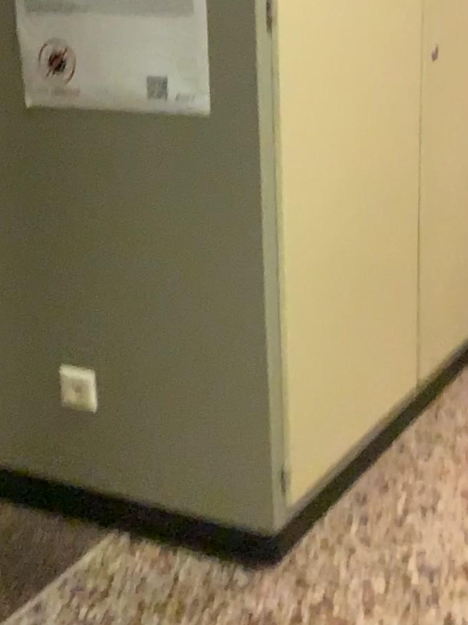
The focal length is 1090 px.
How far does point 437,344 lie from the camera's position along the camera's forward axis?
2865 mm

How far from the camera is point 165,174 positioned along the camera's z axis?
2.05 metres

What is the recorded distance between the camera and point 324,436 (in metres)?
2.38

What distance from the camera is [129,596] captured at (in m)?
2.27

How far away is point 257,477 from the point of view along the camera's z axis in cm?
222

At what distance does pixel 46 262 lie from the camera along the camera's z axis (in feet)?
7.41

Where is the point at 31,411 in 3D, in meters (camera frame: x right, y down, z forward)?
(-0.45, 0.22, 2.43)

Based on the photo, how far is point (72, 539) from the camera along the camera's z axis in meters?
2.45

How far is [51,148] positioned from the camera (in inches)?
84.6

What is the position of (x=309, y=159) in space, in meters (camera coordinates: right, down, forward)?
(0.14, -0.29, 2.08)

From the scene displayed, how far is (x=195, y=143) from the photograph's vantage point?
200 centimetres

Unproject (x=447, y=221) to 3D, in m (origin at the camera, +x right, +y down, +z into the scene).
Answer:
(0.53, -0.23, 2.76)
